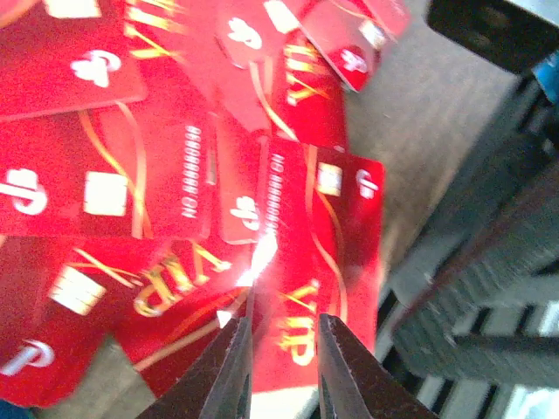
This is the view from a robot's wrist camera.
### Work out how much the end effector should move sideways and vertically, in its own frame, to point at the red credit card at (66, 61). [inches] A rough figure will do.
2 to the left, 3 up

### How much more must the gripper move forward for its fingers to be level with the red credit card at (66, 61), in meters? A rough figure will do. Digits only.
0.02

